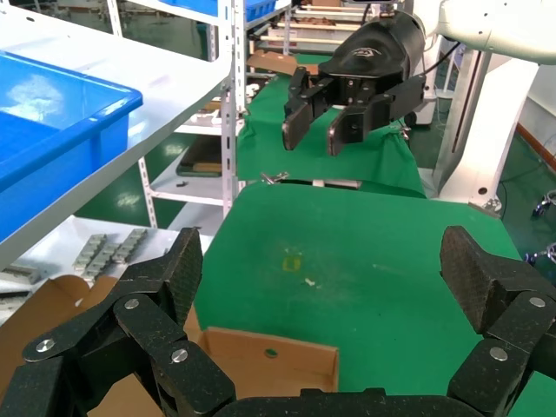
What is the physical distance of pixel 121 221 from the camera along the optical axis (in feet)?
6.841

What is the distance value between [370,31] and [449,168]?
5.480 ft

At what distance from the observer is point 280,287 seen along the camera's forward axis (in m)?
0.625

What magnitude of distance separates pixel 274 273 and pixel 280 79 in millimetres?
1252

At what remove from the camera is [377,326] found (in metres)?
0.559

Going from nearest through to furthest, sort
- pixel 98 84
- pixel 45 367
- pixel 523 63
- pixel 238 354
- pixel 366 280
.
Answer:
pixel 45 367 → pixel 98 84 → pixel 238 354 → pixel 366 280 → pixel 523 63

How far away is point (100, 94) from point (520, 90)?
5.584 feet

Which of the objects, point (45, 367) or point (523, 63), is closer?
point (45, 367)

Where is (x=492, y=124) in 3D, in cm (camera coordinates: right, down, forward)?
(96.4, -37.7, 165.4)

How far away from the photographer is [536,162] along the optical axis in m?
2.900

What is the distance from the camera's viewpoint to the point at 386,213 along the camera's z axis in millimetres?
809

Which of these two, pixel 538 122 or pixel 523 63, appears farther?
pixel 538 122

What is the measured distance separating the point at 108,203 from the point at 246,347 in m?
1.979

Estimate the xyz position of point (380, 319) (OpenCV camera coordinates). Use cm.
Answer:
(15.8, 17.0, 56.9)

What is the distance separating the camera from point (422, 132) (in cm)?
337.0

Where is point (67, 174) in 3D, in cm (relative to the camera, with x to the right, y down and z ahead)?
(-18.0, -2.9, 33.1)

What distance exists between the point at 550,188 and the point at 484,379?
122.14 inches

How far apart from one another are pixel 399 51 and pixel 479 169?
1677mm

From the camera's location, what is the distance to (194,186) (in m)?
1.729

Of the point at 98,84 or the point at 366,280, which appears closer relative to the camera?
the point at 98,84

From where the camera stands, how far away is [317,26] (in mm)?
2817

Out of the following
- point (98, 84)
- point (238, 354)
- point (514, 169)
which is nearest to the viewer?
point (98, 84)

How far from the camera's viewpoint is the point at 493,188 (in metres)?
1.790
